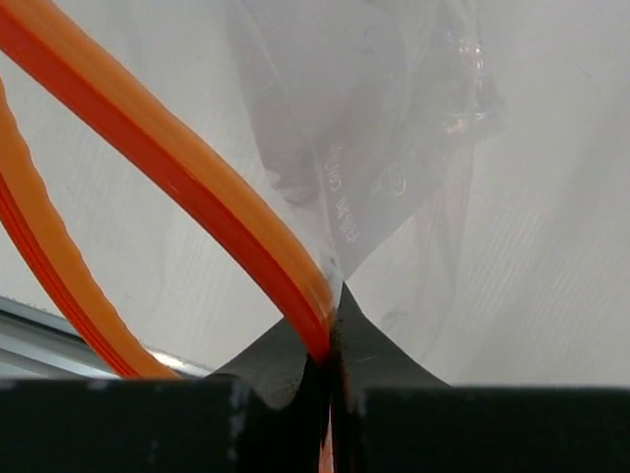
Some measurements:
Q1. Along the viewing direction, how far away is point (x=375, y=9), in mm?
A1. 293 millimeters

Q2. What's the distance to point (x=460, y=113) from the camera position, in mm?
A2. 316 millimeters

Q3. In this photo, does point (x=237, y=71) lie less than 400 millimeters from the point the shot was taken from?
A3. Yep

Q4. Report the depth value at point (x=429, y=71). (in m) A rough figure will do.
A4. 0.31 meters

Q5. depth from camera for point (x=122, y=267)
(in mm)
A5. 343 millimeters

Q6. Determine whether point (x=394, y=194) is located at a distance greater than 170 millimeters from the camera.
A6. Yep

